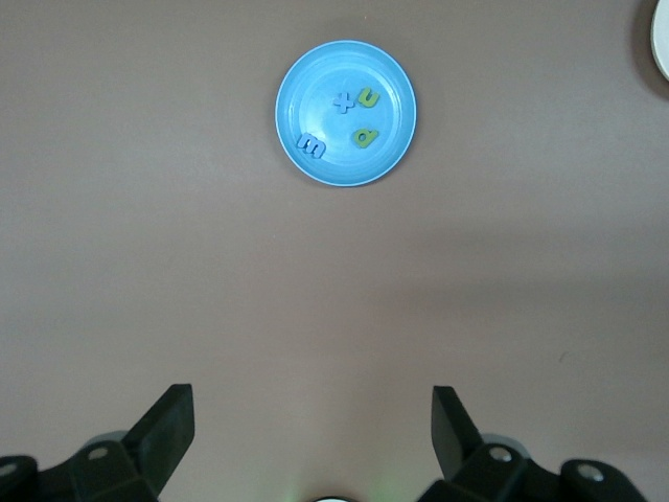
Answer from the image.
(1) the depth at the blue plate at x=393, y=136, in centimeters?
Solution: Estimated at 58.7 cm.
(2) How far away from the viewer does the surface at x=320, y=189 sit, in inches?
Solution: The depth is 24.1 in.
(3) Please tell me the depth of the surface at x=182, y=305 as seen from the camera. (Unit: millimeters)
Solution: Approximately 650 mm.
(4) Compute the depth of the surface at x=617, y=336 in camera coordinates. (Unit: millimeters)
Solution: 638 mm or so.
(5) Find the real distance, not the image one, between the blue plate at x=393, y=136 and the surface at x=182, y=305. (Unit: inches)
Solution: My estimate is 16.6 in.
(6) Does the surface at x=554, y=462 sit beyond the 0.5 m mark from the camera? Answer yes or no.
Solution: yes
